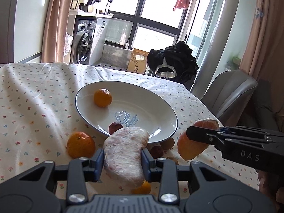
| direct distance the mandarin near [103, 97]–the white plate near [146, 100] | 11.1 centimeters |
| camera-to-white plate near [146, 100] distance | 37.8 centimeters |
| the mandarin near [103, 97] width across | 4.0 centimeters |
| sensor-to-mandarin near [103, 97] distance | 32.6 centimeters |
